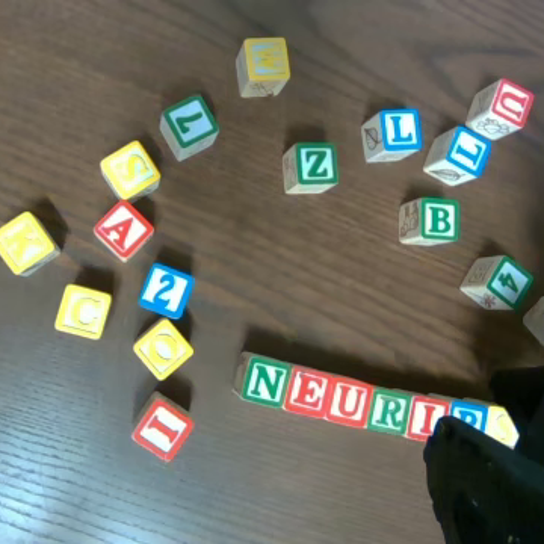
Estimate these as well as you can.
Query: Please say whether the cube lies to the right of the robot's hand. Answer yes or no.
Result: No
Query: What's the along-axis gap between the gripper tips and the cube? A rough figure will do. Reply in plain English.
Result: The along-axis distance from the fingertips to the cube works out to 23 centimetres.
